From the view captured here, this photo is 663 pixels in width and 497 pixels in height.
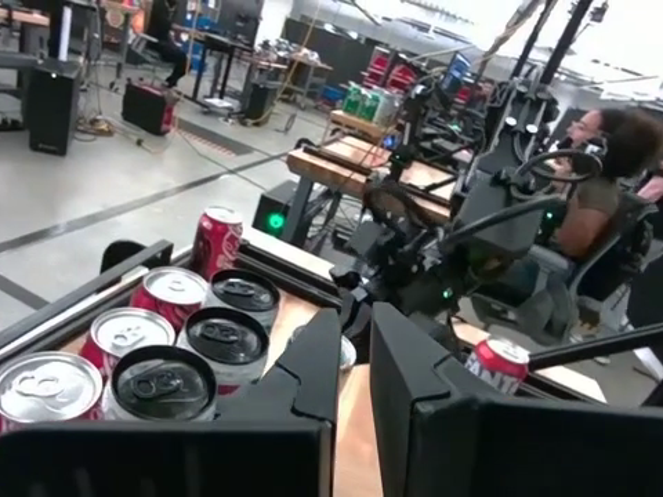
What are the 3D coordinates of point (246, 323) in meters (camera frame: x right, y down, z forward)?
(-0.057, 0.050, 0.293)

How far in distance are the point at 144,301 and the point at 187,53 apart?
543.5 cm

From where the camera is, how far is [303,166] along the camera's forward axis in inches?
71.74

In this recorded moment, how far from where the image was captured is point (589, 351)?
0.68m

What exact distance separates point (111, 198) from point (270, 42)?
3.01 meters

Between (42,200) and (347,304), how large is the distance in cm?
274.1

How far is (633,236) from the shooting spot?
2.05m

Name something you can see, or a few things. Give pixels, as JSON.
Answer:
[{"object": "cans", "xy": [347, 355]}]

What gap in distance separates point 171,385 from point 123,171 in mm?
3519

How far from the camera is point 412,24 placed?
4.49 metres

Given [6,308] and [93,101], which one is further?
[93,101]

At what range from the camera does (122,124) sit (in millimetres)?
4351

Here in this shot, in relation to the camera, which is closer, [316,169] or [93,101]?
[316,169]

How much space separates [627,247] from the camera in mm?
2053

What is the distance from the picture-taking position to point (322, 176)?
1812 millimetres

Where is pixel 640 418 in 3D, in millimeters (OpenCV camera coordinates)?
(24, 13, 37)

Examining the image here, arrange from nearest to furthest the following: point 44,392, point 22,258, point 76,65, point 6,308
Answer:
1. point 44,392
2. point 6,308
3. point 22,258
4. point 76,65

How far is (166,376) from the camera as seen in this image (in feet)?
0.75
